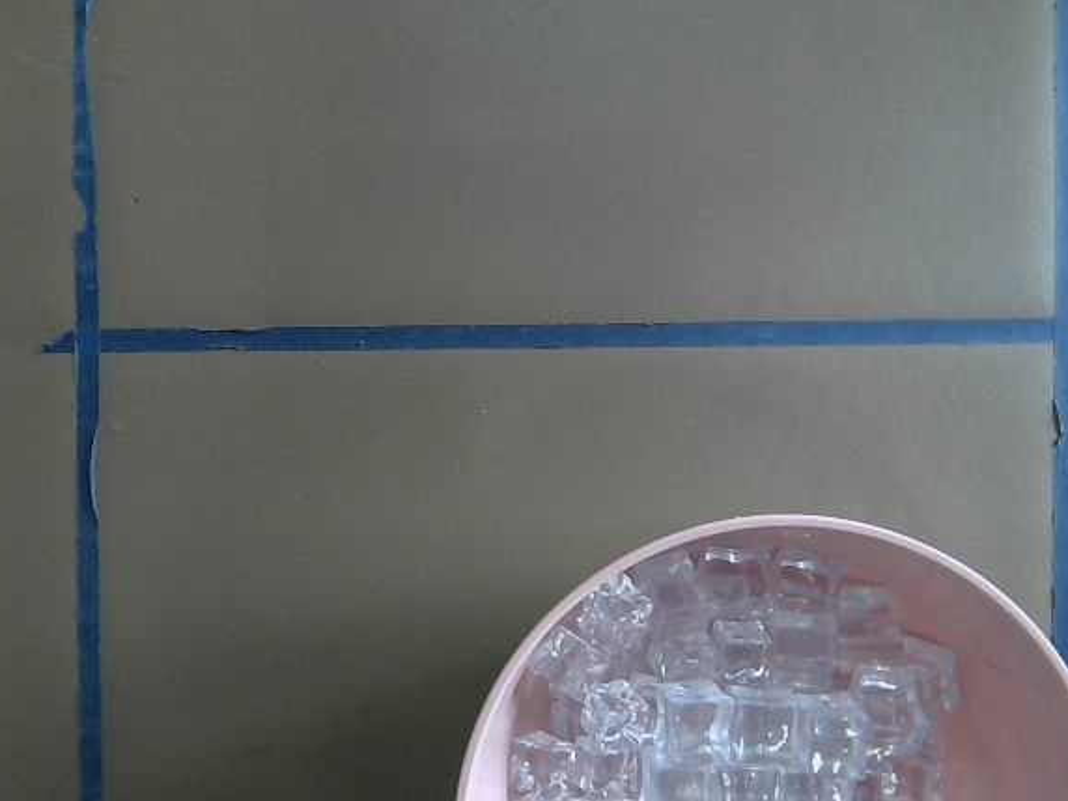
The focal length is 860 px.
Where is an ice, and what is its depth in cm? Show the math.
Pixel: (740, 641)
Opposite edges: (740, 620), (740, 684)
Apparent span = 684 - 620 = 64 px
True span ≈ 2.3 cm
Depth = focal length · true span / apparent span = 860 · 2.3 / 64 = 30.9 cm
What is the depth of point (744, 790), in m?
0.304
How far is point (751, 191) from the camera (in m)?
0.353
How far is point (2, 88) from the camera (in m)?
0.357
